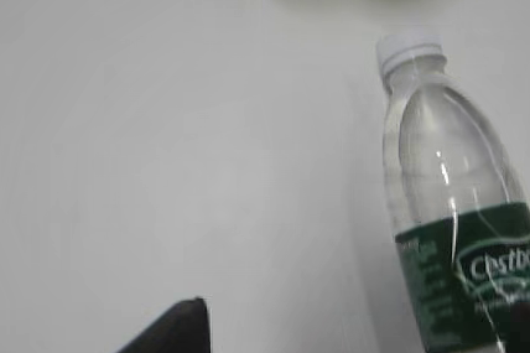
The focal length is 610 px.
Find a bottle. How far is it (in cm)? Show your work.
Position in the image: (472, 258)
Edges: (395, 239), (524, 202)
Apparent size = √((524 − 395)² + (239 − 202)²) = 134 px
True size ≈ 5.6 cm
Depth = focal length × true size ÷ apparent size = 610 × 5.6 ÷ 134 = 25.5 cm
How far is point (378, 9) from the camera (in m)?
0.324
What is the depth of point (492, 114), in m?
0.311
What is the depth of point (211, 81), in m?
0.313
